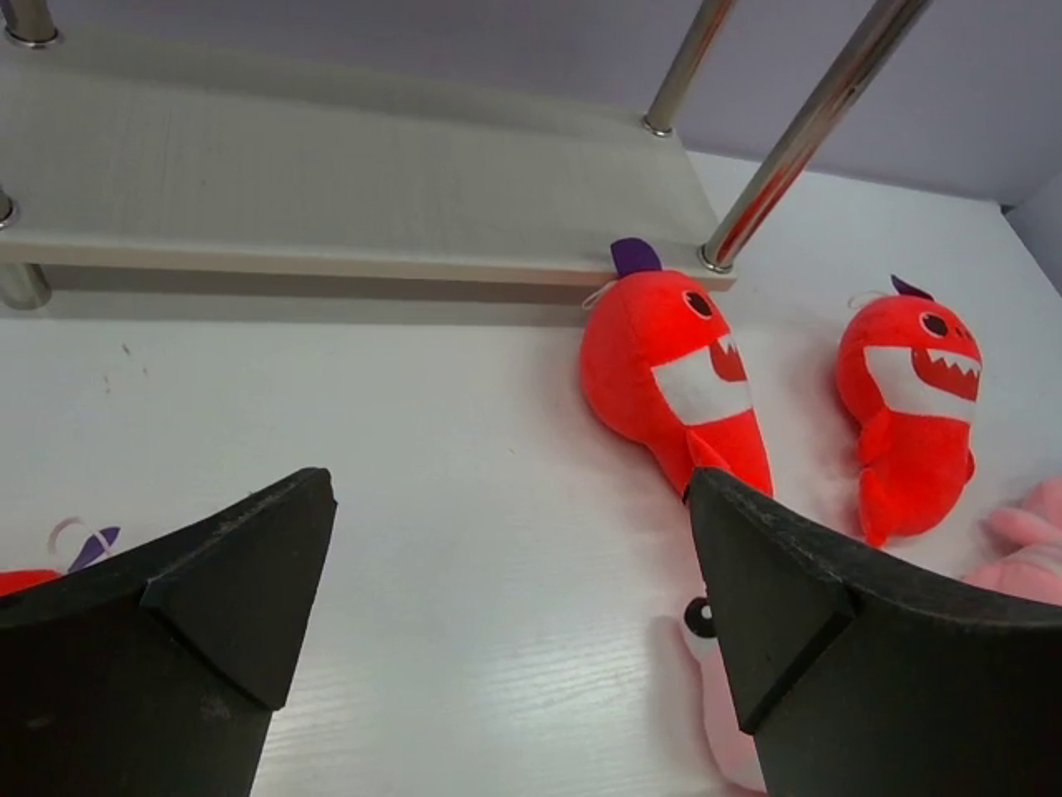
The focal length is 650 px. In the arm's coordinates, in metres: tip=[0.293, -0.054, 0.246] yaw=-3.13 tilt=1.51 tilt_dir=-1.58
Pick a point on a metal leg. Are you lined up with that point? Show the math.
Metal leg: at (886, 24)
Going straight down, the gripper lands at: (398, 693)
Error right in the image ≈ 0.194 m
Error up in the image ≈ 0.287 m
Image right, in the arm's axes = (cos(yaw), sin(yaw)) = (cos(-3.13), sin(-3.13)) = (-1.000, -0.012)
Image up, in the arm's axes = (-sin(yaw), cos(yaw)) = (0.012, -1.000)
Move = error right × image right + error up × image up = 0.194 × (-1.000, -0.012) + 0.287 × (0.012, -1.000) = (-0.191, -0.289) m
Goal = tip + move = (0.293, -0.054) + (-0.191, -0.289) = (0.102, -0.343) m
Length of the move = √((-0.191)² + (-0.289)²) = 0.346 m
Lined up (within 0.02 m)? 0.346 ≥ 0.02, so no
